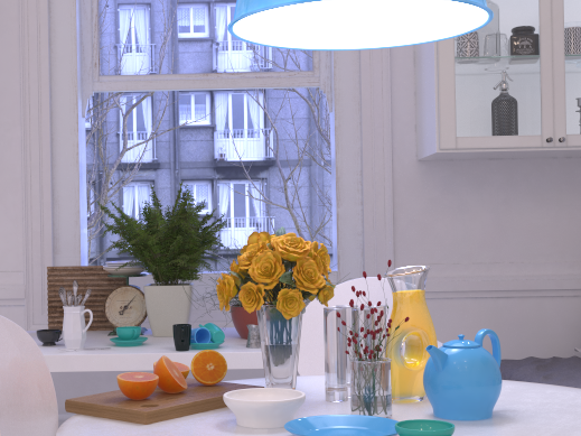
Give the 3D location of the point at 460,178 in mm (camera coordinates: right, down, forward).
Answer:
(663, -153, 3954)

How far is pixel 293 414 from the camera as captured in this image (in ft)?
5.74

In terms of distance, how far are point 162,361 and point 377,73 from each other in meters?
2.25

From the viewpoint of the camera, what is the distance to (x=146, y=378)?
188cm

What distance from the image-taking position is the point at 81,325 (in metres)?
3.01

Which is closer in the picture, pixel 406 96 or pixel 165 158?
pixel 406 96

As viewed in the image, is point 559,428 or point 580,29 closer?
point 559,428

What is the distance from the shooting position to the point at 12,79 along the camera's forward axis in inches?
152

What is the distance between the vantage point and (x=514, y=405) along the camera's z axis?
1937 millimetres

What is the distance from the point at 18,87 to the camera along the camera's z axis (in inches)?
152

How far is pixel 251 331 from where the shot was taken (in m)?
2.99

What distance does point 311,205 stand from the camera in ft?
23.9

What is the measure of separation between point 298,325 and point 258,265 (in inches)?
6.0

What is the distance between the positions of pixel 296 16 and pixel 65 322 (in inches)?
48.3

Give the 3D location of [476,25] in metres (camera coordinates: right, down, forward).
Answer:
(0.41, -0.43, 2.24)

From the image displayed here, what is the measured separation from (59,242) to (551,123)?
6.27 feet

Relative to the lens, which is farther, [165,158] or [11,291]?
[165,158]

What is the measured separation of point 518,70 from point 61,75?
175cm

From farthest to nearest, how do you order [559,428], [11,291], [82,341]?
1. [11,291]
2. [82,341]
3. [559,428]

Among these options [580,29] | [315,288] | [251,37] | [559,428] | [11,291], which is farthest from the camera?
[11,291]

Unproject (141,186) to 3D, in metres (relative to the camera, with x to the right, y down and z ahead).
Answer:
(-1.09, -0.23, 7.21)

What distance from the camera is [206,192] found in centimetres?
724

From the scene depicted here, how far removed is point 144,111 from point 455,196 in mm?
3753
